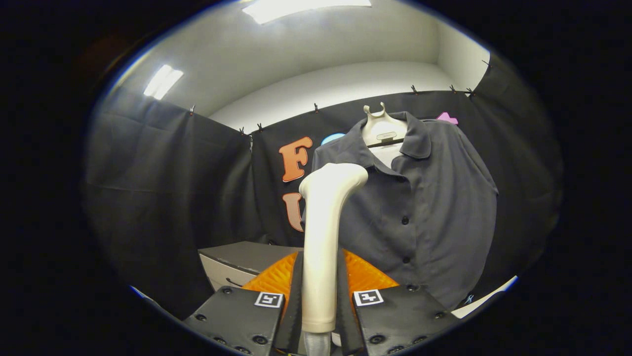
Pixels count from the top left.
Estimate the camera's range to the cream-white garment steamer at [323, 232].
Its depth is about 12.7 cm.
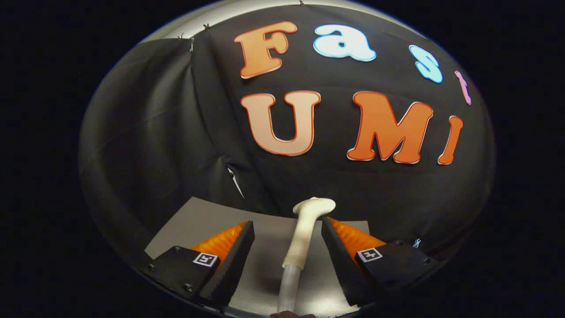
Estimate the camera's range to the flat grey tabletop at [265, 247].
Its depth is about 26.0 cm.
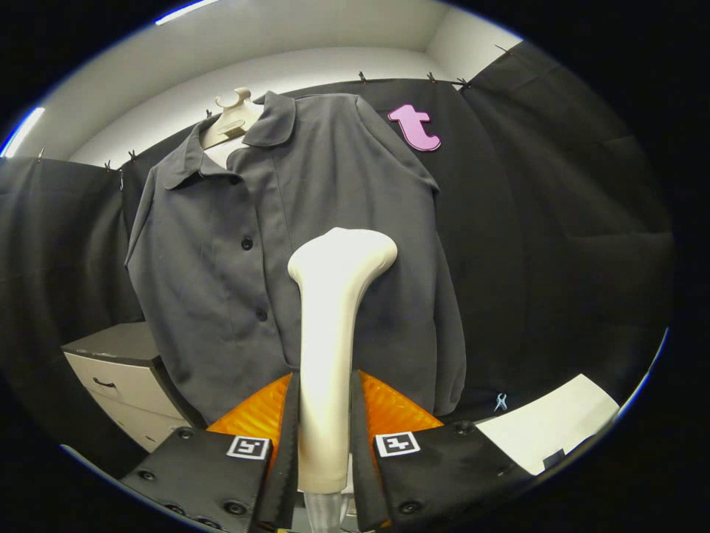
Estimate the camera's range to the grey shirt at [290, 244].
Its depth is about 27.5 cm.
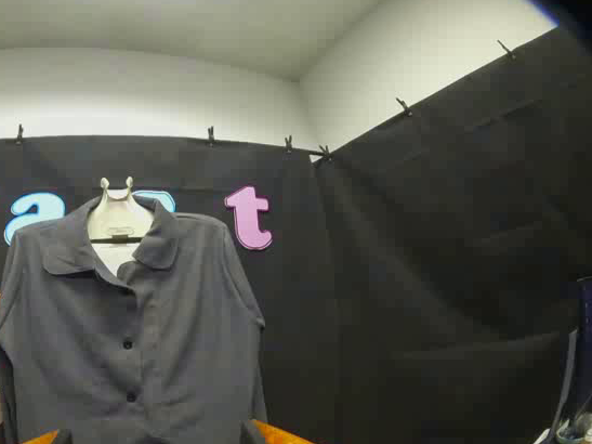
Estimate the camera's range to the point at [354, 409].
Its depth is about 128.6 cm.
